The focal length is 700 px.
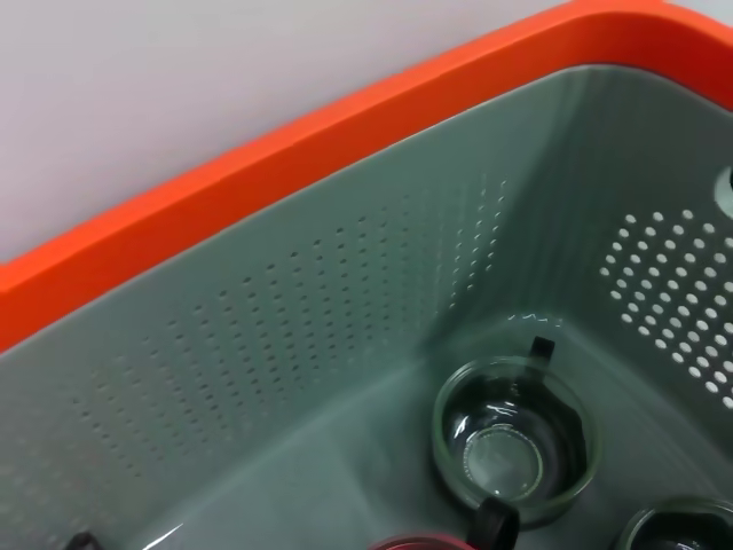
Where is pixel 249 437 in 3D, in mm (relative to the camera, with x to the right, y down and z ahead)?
(-53, 77, 339)

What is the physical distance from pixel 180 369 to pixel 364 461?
0.420 feet

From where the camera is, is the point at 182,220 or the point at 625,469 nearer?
the point at 182,220

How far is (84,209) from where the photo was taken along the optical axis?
24.7 centimetres

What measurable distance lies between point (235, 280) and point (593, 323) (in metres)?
0.216

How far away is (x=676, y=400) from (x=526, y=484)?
91 mm

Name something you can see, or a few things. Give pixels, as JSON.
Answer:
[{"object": "clear teacup", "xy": [517, 441]}]

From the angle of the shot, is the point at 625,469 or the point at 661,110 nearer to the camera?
the point at 661,110

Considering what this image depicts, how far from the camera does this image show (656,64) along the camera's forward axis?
263 mm

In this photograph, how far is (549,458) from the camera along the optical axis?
346 mm

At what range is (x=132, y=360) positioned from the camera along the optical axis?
24.6 cm

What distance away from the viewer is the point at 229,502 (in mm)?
346

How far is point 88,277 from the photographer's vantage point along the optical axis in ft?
0.686

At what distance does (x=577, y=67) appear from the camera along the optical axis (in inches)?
10.78

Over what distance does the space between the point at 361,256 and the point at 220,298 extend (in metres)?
0.064

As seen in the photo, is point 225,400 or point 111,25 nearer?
point 111,25

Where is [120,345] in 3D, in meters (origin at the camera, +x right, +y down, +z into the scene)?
(-0.080, 0.023, 0.237)

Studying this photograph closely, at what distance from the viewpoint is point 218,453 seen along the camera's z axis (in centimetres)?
33.1
